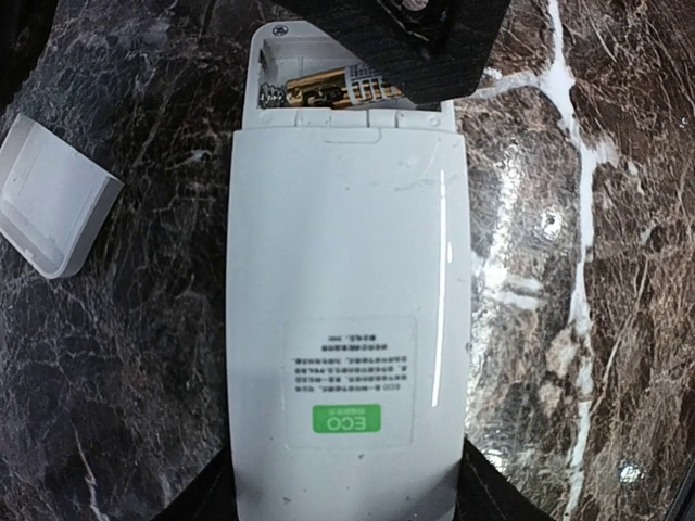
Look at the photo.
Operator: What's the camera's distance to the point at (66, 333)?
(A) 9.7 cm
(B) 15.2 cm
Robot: (A) 9.7 cm
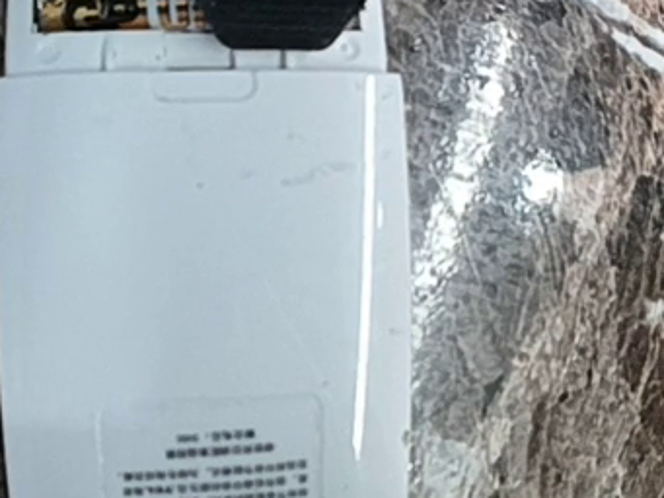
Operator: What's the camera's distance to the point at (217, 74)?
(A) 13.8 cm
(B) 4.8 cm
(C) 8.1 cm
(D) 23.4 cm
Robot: (C) 8.1 cm
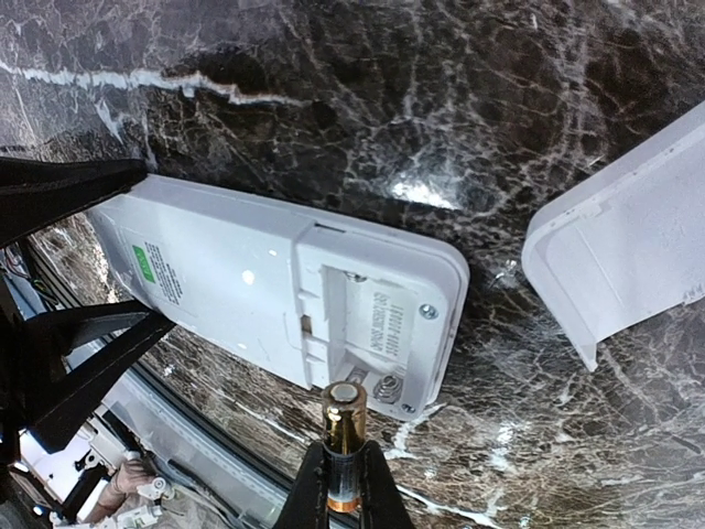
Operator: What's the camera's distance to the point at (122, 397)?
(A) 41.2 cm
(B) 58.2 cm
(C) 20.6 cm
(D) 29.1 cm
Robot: (A) 41.2 cm
